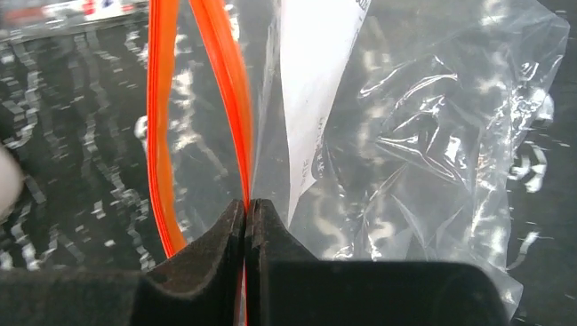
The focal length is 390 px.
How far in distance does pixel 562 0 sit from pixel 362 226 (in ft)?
0.70

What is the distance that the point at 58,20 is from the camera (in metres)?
0.32

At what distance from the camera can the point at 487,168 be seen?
30.1 centimetres

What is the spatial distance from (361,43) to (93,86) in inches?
9.15

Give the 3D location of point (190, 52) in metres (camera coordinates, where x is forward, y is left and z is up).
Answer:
(0.314, 0.081, 0.091)

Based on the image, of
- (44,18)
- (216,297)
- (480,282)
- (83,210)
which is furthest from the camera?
(83,210)

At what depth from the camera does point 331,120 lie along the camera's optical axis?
310 mm

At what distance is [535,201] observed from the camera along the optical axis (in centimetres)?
30.0

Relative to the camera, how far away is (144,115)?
1.086 ft

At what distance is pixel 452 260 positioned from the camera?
1.045ft

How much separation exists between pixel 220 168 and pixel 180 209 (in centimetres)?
5.5

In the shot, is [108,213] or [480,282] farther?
[108,213]

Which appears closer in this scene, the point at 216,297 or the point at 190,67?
the point at 216,297

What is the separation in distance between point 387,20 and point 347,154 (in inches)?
4.13

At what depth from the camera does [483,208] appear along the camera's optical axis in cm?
30.7

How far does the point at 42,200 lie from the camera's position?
365 millimetres

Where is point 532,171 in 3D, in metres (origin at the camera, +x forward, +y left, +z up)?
(0.296, -0.183, -0.007)

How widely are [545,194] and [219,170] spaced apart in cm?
25.7

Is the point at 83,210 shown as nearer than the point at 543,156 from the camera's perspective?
No

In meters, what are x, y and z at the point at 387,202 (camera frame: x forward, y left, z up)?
(0.317, -0.079, -0.032)

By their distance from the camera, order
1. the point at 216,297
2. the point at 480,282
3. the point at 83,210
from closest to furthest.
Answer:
the point at 480,282 → the point at 216,297 → the point at 83,210

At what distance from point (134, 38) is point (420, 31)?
22.9 centimetres

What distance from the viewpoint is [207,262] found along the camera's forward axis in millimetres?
86
